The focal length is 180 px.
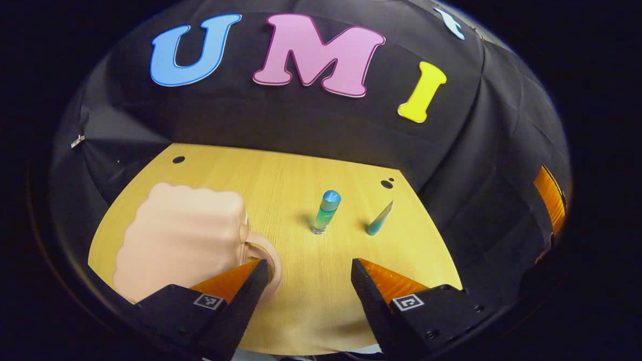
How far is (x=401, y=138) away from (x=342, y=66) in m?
0.409

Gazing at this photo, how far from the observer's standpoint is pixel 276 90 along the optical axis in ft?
1.535

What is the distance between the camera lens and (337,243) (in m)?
0.411

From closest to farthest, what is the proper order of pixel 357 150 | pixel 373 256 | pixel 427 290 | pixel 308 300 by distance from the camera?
pixel 427 290
pixel 308 300
pixel 373 256
pixel 357 150

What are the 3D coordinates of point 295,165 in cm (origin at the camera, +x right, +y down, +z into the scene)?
(-9.5, -6.4, 64.4)

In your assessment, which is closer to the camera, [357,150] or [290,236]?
[290,236]

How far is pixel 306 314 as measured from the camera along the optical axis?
0.795 ft

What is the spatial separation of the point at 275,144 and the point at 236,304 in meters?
0.635

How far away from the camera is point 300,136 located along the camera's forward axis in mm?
619

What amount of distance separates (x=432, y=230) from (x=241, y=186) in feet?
2.217

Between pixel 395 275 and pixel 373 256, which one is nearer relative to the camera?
pixel 395 275

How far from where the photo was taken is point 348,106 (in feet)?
1.763

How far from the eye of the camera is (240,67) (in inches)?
14.93

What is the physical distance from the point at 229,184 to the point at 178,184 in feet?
0.613

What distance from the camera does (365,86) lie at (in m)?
0.479

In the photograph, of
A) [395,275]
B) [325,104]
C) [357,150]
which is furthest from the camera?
[357,150]

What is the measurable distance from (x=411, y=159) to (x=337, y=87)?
0.520 metres

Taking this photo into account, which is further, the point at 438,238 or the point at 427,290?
the point at 438,238

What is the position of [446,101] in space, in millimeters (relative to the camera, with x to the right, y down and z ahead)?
(544, -382, 526)

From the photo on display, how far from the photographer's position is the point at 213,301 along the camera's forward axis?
0.056 metres

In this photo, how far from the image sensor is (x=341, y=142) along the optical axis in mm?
657

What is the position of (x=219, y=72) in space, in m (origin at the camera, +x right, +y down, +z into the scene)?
(-0.309, -0.390, 0.372)

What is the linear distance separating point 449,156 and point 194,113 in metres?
1.207
